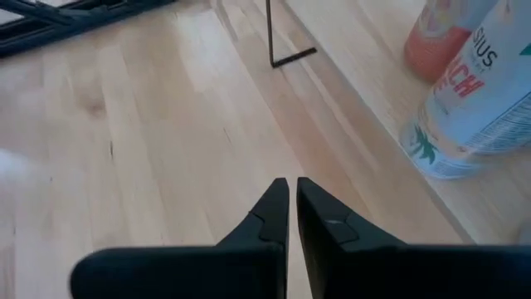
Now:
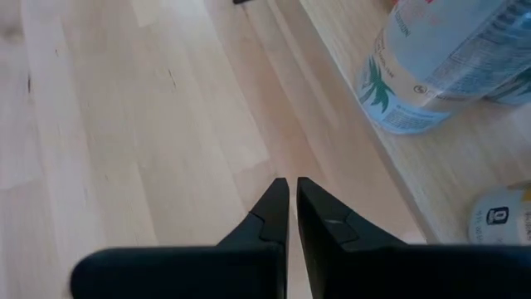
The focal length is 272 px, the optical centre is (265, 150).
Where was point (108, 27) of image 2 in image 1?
[170, 97]
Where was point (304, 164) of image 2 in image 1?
[352, 203]
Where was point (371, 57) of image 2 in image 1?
[416, 125]
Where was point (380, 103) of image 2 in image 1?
[427, 157]
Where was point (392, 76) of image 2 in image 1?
[437, 140]
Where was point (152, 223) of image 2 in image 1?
hidden
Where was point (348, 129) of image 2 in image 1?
[387, 169]
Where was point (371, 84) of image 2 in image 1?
[418, 143]
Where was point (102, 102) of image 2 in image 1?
[171, 160]
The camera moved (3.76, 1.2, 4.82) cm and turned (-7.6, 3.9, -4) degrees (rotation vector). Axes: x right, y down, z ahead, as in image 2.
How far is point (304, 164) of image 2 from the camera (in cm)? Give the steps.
Match in image 1: (352, 203)
Lens distortion: small
Corrected for the turn = (352, 203) rotated by (7.6, -3.9, 4) degrees = (328, 171)
Shift in x = 328 − 304 = 24 px
Pixels from centre = 328 − 265 = 63 px
Depth = (focal length × move right − pixels from centre × move ahead) ÷ shift = (272 × 3.76 − 63 × 4.82) ÷ 24 = (1022.72 − 303.66) ÷ 24 = 719.06 ÷ 24 = 30.0 cm
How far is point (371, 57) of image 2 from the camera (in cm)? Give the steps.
Match in image 1: (416, 125)
Lens distortion: small
Corrected for the turn = (416, 125) rotated by (7.6, -3.9, 4) degrees = (398, 99)
Shift in y = 99 − 57 = 42 px
Pixels from centre = 99 − 150 = -51 px
Depth = (focal length × move down − pixels from centre × move ahead) ÷ shift = (272 × 1.2 − (-51) × 4.82) ÷ 42 = (326.4 − (-245.82)) ÷ 42 = 572.22 ÷ 42 = 13.6 cm
